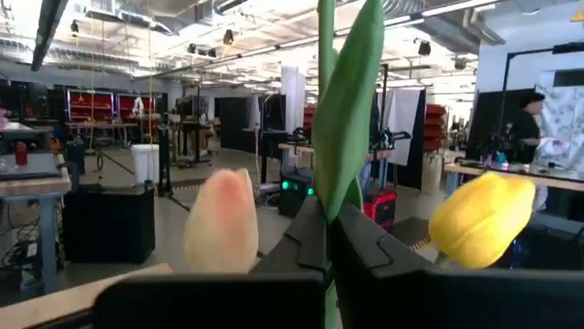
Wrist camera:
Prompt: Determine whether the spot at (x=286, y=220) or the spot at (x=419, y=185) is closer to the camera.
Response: The spot at (x=286, y=220)

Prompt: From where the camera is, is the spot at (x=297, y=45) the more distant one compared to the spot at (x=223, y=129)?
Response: No

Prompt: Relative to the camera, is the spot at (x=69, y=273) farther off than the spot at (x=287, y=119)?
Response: No

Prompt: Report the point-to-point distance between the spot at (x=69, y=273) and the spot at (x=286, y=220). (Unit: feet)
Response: Around 6.7 feet

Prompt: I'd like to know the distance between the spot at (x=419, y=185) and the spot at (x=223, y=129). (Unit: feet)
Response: Around 12.2 feet

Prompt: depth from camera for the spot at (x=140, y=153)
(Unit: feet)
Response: Around 14.7 feet

